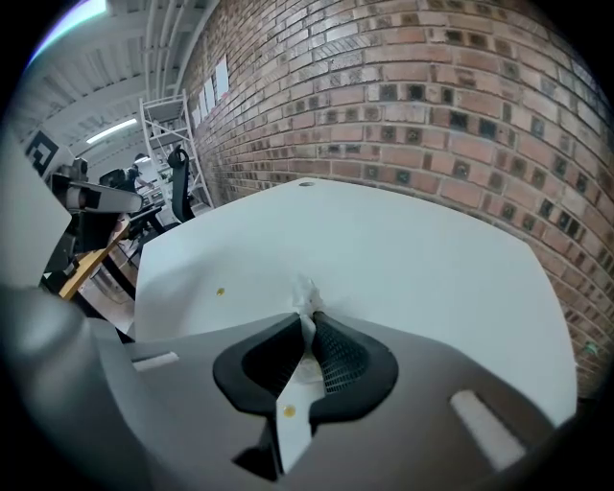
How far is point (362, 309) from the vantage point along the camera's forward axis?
4.78 inches

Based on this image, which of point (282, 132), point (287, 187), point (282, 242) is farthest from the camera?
point (282, 132)

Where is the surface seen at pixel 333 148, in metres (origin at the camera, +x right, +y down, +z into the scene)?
(0.090, -0.329, 0.455)

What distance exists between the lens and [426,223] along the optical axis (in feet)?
0.768

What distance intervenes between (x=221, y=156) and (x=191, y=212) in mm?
565

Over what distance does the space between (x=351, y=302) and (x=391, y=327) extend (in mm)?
43

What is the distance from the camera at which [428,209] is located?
0.286 metres

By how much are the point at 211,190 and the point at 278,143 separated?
5.553ft

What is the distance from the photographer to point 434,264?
0.154 metres

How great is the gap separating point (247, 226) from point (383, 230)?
9.62 inches

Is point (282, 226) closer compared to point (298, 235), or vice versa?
point (298, 235)

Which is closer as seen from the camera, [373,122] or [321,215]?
[321,215]

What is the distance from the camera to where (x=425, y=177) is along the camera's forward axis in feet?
1.033

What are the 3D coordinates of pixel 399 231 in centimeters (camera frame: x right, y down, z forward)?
(15.4, -1.6, 21.9)

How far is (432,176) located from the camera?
30.1 cm

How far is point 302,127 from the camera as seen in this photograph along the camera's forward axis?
0.482 m

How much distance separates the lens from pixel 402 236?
20.7cm

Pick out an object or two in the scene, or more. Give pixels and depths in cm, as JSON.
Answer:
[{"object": "small crumpled white tissue", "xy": [307, 292], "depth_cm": 12.0}, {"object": "tabletop", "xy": [412, 249], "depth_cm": 18.0}]
